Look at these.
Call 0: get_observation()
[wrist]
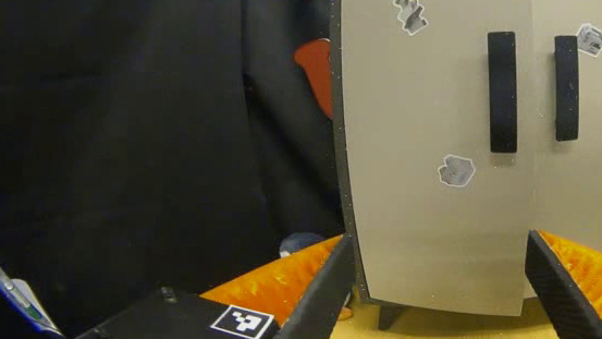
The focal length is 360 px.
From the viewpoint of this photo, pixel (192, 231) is 1.00 m away.
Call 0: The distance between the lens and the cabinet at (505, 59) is 0.29 m.
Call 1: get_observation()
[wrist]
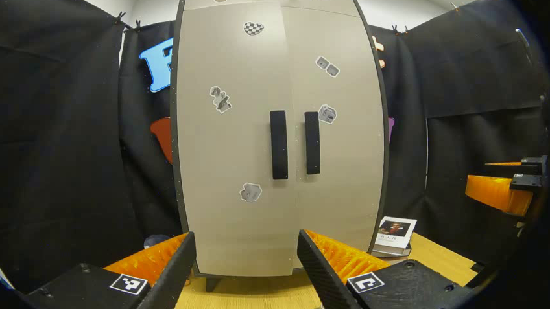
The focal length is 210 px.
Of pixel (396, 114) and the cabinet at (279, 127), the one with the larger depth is pixel (396, 114).
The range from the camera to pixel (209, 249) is 0.43 m.
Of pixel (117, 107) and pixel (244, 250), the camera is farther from pixel (117, 107).
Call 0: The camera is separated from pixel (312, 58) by 1.06 m.
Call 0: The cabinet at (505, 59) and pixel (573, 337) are 0.32 m apart.
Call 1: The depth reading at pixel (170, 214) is 1.04 m.
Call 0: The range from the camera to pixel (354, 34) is 0.40 m.
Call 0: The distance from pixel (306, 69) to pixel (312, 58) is 0.05 m.
